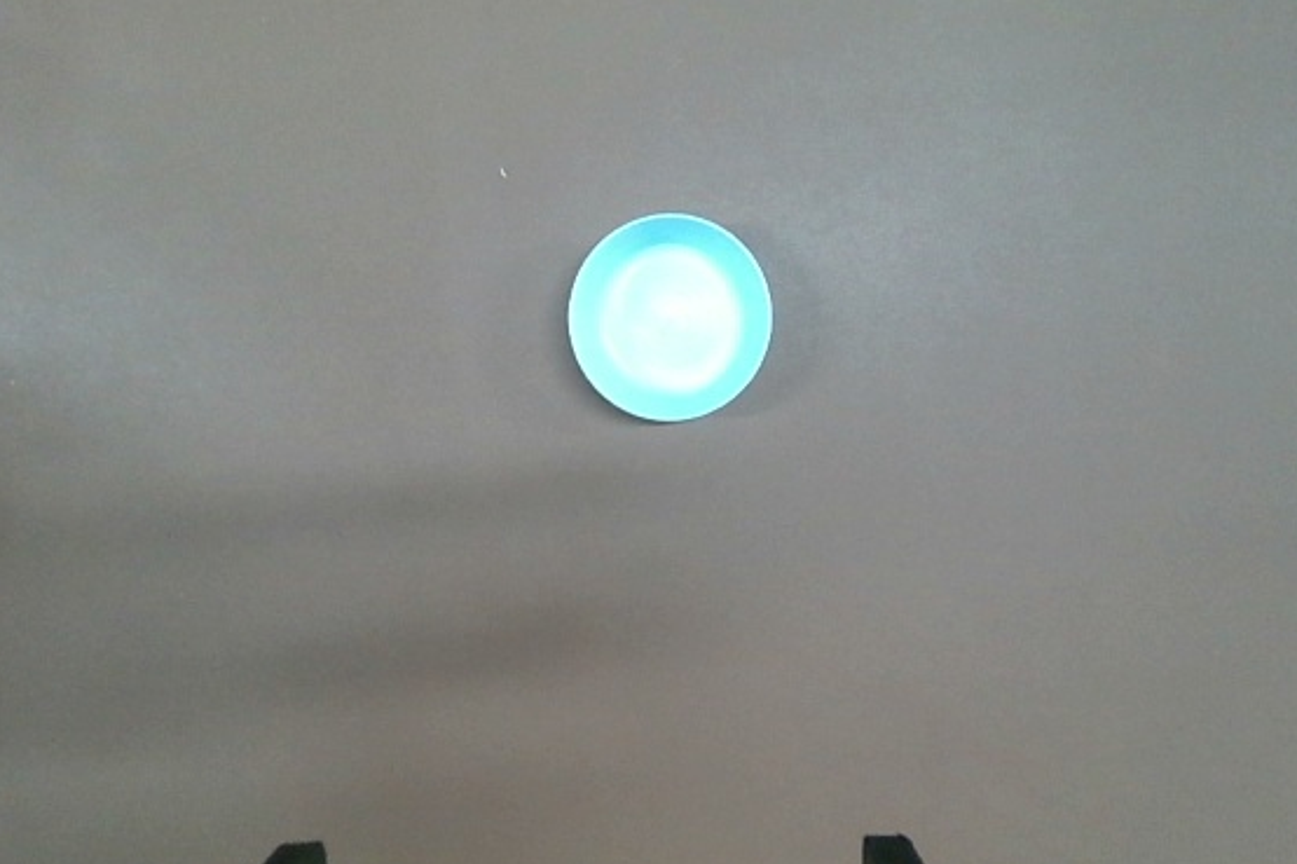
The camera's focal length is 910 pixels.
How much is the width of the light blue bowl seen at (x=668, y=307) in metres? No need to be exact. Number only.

0.12

